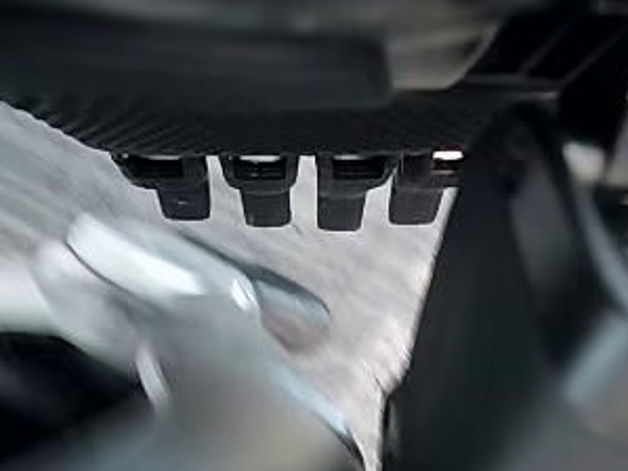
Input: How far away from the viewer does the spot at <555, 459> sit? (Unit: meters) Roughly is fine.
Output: 0.05 meters
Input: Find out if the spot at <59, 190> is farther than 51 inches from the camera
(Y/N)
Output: N
